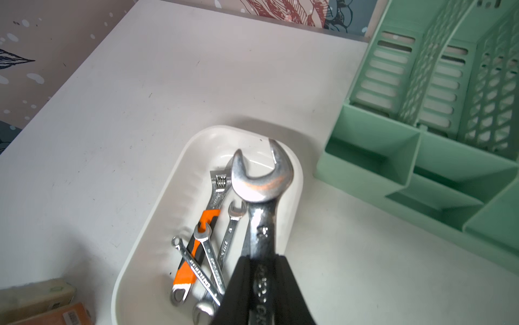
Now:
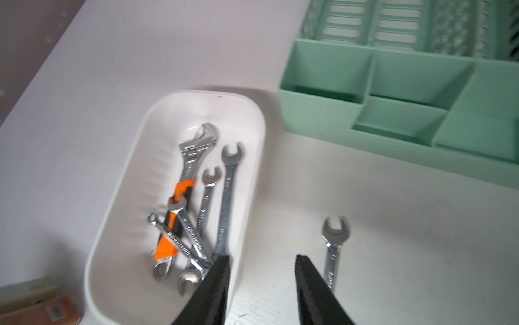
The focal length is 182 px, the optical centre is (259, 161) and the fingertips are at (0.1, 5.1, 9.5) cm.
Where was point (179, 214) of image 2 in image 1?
[204, 244]
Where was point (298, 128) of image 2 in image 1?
[329, 179]
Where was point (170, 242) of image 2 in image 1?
[192, 270]
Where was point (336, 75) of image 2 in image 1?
[376, 139]
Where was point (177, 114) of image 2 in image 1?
[215, 143]
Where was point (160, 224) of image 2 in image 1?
[183, 250]
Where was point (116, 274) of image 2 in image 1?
[139, 296]
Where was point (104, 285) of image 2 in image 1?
[128, 306]
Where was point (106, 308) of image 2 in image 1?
out of view
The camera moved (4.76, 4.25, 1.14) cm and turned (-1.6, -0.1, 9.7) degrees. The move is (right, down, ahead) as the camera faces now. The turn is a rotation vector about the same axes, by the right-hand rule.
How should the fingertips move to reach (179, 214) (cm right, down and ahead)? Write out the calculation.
In image 1: (204, 244)
Lens distortion: small
With the camera's turn undone = (204, 244) rotated by (1.6, 0.1, -9.7) degrees = (219, 246)
Disparity in x = 219 - 179 = 40 px
Pixels from centre = 219 - 259 = -40 px
Depth = (focal length × move right - pixels from centre × move ahead) / disparity = (182 × 4.76 - (-40) × 1.14) / 40 = (866.32 - (-45.6)) / 40 = 911.92 / 40 = 22.8 cm
Right of the camera ≈ -10.0 cm
Down from the camera ≈ 6.2 cm
Offset = (right, down, depth) - fingertips = (-10.0, 6.2, 22.8) - (0.1, 5.1, 9.5) = (-10.1, 1.1, 13.3) cm
Between the fingers? no
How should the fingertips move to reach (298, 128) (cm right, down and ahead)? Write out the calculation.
In image 1: (329, 179)
Lens distortion: small, but non-square pixels can throw off triangulation
Estimated depth ≈ 24.1 cm
Right of the camera ≈ 5.2 cm
Down from the camera ≈ -4.1 cm
Offset = (right, down, depth) - fingertips = (5.2, -4.1, 24.1) - (0.1, 5.1, 9.5) = (5.1, -9.2, 14.6) cm
Between the fingers? no
